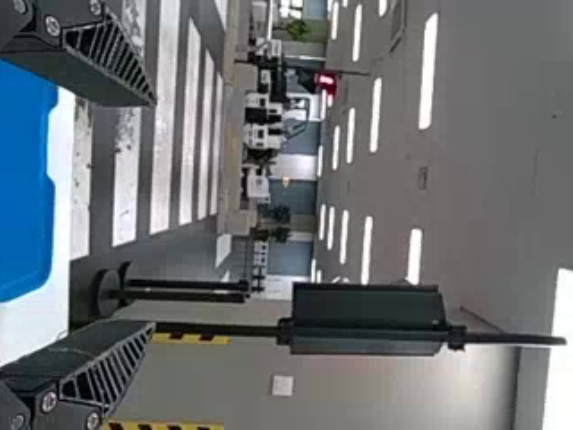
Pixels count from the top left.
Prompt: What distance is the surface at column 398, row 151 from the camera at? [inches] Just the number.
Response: 199.4

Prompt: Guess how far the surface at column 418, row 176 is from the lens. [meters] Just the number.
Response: 4.314

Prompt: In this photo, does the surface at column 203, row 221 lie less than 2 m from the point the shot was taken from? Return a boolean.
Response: False

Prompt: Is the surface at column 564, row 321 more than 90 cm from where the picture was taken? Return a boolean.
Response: True

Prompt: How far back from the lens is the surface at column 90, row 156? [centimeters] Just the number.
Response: 213.4

